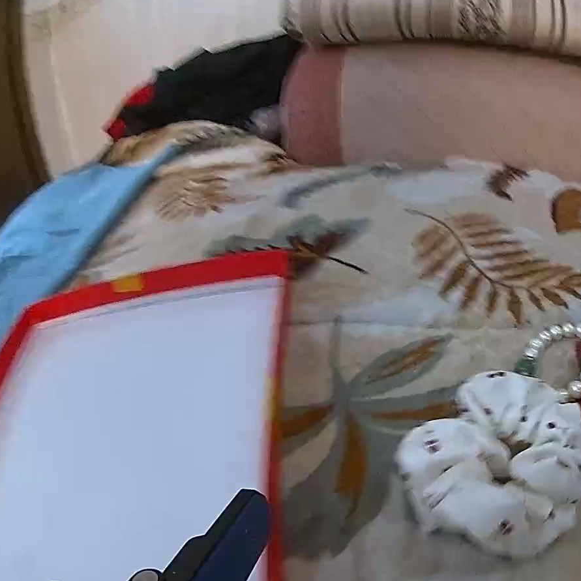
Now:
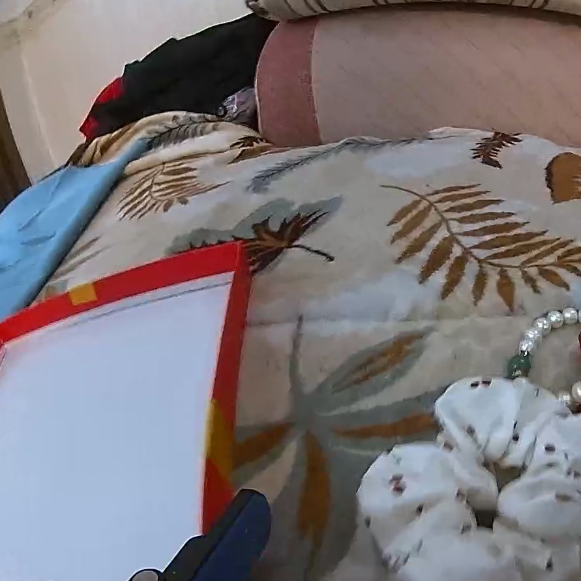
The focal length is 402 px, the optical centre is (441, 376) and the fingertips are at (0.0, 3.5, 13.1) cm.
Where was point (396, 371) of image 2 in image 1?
[422, 368]
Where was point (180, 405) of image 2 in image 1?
[228, 387]
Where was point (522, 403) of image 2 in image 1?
[529, 392]
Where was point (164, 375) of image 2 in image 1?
[212, 361]
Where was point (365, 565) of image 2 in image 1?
[395, 522]
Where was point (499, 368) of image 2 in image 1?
[509, 368]
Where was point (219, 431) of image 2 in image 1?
[271, 407]
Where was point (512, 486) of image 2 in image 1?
[521, 454]
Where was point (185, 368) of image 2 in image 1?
[232, 356]
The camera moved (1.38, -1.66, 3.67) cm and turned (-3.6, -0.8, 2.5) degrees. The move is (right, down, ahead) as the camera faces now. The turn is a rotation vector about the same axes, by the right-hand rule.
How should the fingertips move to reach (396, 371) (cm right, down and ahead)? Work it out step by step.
Same point in image 1: (422, 368)
Lens distortion: small
Without the rotation = (422, 368) rotated by (3.6, 0.8, -2.5) degrees = (427, 343)
Disparity in x = 427 − 396 = 31 px
Pixels from centre = 427 − 441 = -14 px
Depth = (focal length × move right − pixels from centre × move ahead) / disparity = (402 × 1.38 − (-14) × 3.67) / 31 = (554.76 − (-51.38)) / 31 = 606.14 / 31 = 19.6 cm
Right of the camera = (x − centre x) × depth / focal length = (396 − 441) × 19.6 / 402 = -2.2 cm
Down from the camera = (y − centre y) × depth / focal length = (371 − 376) × 19.6 / 402 = -0.2 cm
Offset = (right, down, depth) − fingertips = (-2.2, -0.2, 19.6) − (0.0, 3.5, 13.1) = (-2.2, -3.7, 6.5) cm
Between the fingers? no
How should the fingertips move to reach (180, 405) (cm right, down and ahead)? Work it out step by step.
Same point in image 1: (228, 387)
Lens distortion: too large to triangulate
Depth by eye ≈ 17.0 cm
Right of the camera ≈ -13.1 cm
Down from the camera ≈ 1.4 cm
Offset = (right, down, depth) − fingertips = (-13.1, 1.4, 17.0) − (0.0, 3.5, 13.1) = (-13.1, -2.1, 3.9) cm
Between the fingers? no
